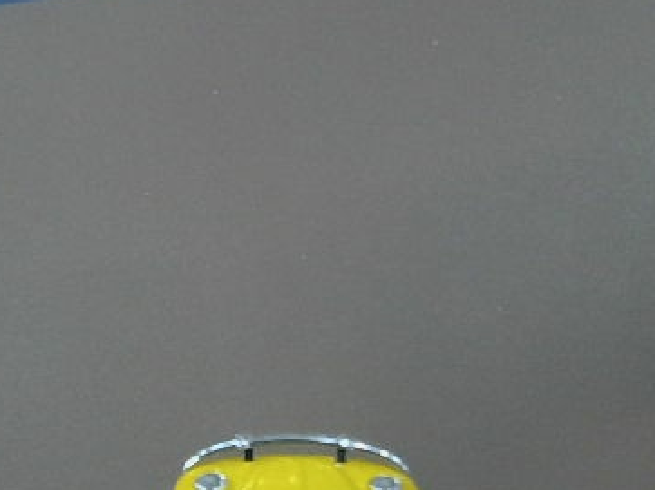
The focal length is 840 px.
Input: How far off is the spot at (67,141) from whoever took this picture, in cm? Format: JSON
Output: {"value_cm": 28.0}
Input: What is the depth value of the spot at (567,366), in cm? Format: JSON
Output: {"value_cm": 25.2}
Input: Check whether the distance from the camera to the spot at (261,302) is below 50 cm. Format: JSON
Output: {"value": true}
